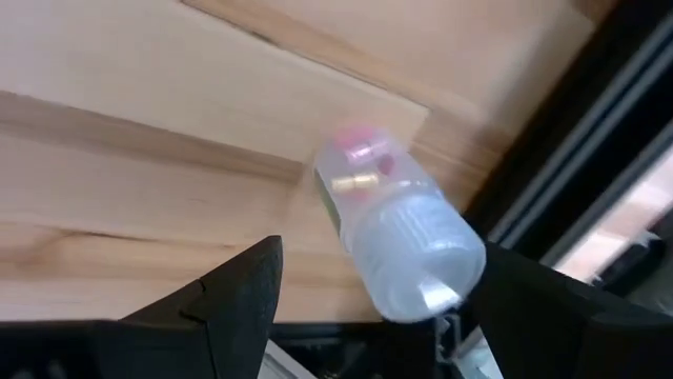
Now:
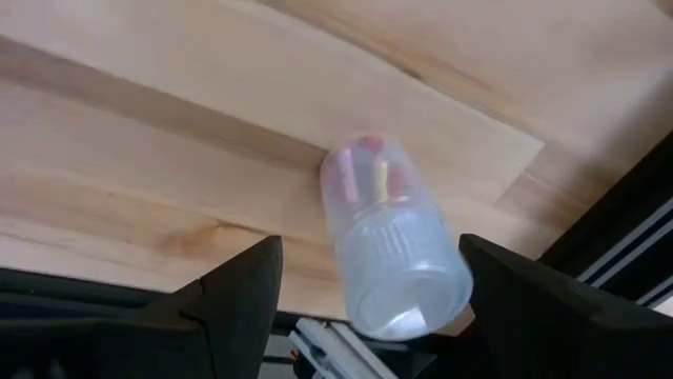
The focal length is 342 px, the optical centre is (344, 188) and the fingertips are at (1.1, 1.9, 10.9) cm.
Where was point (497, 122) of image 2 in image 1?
[373, 88]
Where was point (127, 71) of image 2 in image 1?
out of view
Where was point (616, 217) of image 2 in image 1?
[512, 180]
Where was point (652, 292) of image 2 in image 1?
[557, 244]
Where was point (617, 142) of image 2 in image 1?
[502, 104]
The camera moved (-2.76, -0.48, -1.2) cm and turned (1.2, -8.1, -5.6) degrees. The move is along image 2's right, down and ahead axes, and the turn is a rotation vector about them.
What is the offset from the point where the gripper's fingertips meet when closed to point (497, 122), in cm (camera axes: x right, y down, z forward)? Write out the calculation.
Same point in image 1: (373, 88)
Lens distortion: small
Without the rotation = (373, 88) rotated by (-1.2, 8.1, 5.6) degrees = (432, 99)
Shift in x = 432 - 497 = -65 px
Pixels from centre = 432 - 344 = 88 px
Depth = (focal length * move right - pixels from centre * move ahead) / shift = (342 * (-2.76) - 88 * (-1.2)) / (-65) = (-943.92 - (-105.6)) / (-65) = -838.32 / (-65) = 12.9 cm
Right of the camera = (x - centre x) * depth / focal length = (497 - 344) * 12.9 / 342 = 5.8 cm
Down from the camera = (y - centre y) * depth / focal length = (122 - 188) * 12.9 / 342 = -2.5 cm
From the fingertips = (right, down, depth) - fingertips = (5.8, -2.5, 12.9) - (1.1, 1.9, 10.9) = (4.7, -4.4, 2.0) cm
Would closing now pinch that exact spot? no
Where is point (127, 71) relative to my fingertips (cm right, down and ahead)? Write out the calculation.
Same point in image 1: out of view, so can't triangulate
Depth: about 9.7 cm
Right of the camera = (x - centre x) * depth / focal length = (127 - 344) * 9.7 / 342 = -6.2 cm
Down from the camera = (y - centre y) * depth / focal length = (71 - 188) * 9.7 / 342 = -3.3 cm
From the fingertips = (right, down, depth) - fingertips = (-6.2, -3.3, 9.7) - (1.1, 1.9, 10.9) = (-7.3, -5.2, -1.2) cm
Would closing now pinch that exact spot? no
